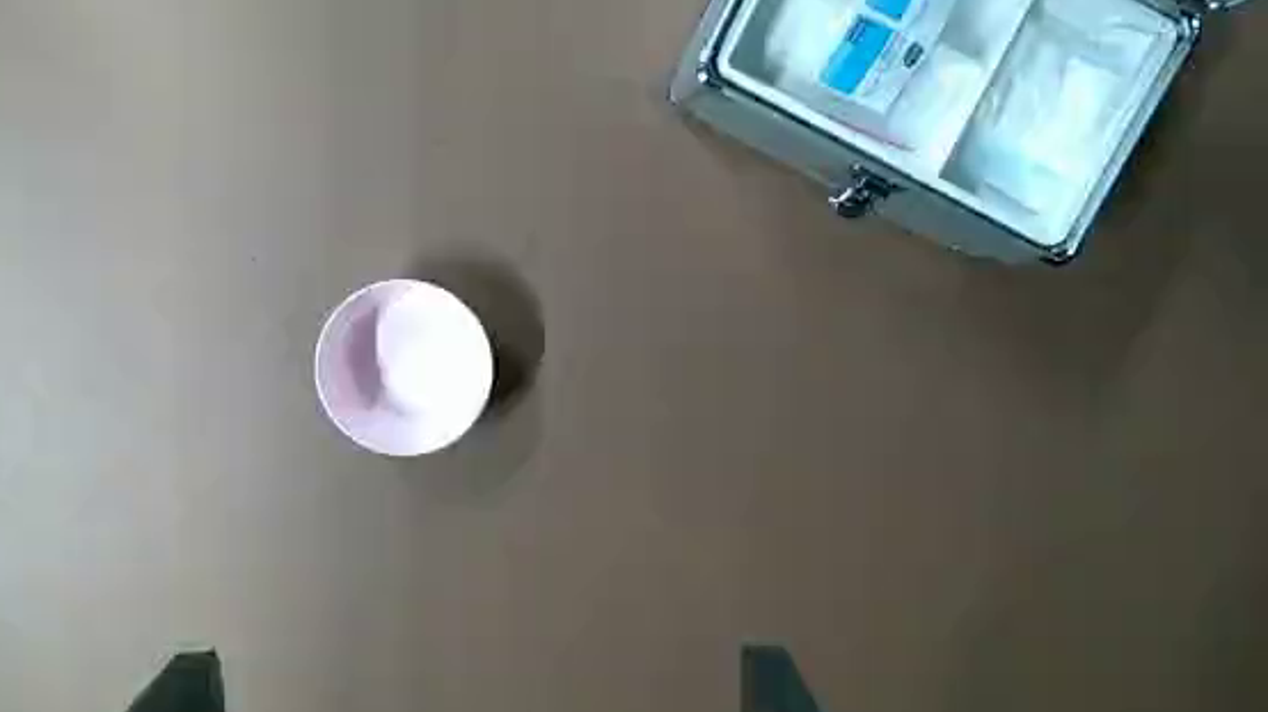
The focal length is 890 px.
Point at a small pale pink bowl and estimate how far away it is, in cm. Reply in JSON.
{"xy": [415, 410], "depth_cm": 64.3}
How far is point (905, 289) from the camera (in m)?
0.638
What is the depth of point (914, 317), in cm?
64.1
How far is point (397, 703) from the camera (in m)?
0.677
